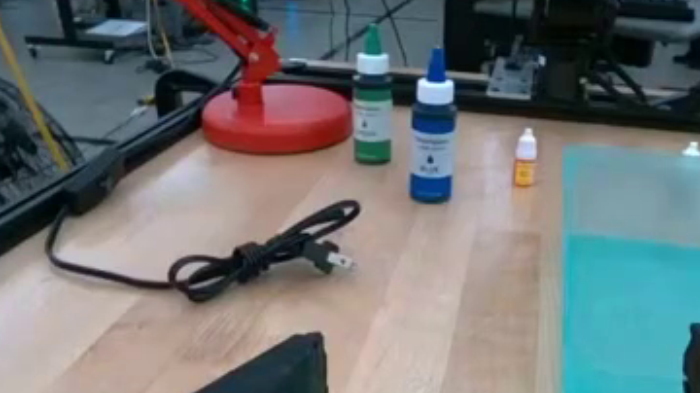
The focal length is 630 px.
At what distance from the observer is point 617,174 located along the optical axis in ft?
1.443

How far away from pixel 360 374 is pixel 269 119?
357 millimetres

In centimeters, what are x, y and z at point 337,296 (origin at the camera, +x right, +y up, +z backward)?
(-0.7, -6.4, -40.5)

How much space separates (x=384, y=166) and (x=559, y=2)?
259 millimetres

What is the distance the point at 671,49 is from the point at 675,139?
0.373 meters

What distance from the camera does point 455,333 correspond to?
367 millimetres

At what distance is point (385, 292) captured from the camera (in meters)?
0.407

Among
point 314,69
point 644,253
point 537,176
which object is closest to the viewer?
point 644,253

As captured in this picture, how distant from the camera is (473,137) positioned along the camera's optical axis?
26.35 inches

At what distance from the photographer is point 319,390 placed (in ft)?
0.329

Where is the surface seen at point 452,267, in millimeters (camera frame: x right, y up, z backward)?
(72, -50, -436)

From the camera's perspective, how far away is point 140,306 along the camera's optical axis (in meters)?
0.401

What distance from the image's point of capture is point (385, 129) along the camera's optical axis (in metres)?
0.595

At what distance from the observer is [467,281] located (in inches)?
16.54

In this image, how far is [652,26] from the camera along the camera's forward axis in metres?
0.953

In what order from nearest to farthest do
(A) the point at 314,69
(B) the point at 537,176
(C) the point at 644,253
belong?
(C) the point at 644,253 < (B) the point at 537,176 < (A) the point at 314,69

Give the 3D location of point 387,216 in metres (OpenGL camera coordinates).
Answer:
(0.032, -0.017, -0.504)

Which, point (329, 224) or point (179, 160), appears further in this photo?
point (179, 160)

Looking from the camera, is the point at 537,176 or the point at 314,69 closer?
the point at 537,176

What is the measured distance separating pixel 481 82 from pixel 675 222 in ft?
1.303

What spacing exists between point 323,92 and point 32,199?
32.2cm

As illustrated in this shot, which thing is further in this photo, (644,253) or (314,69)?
(314,69)

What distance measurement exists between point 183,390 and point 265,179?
26.6cm
